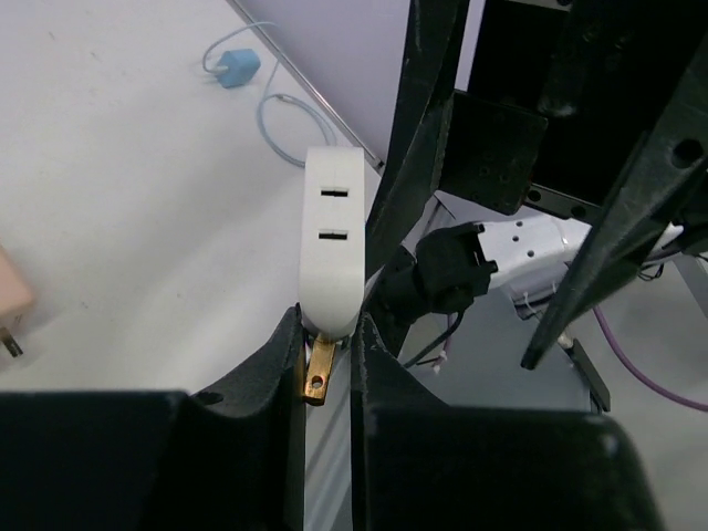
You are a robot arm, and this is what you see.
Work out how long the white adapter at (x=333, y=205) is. 0.052 meters
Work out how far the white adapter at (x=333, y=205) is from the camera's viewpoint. 0.111 meters
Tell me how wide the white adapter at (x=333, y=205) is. 0.015 meters
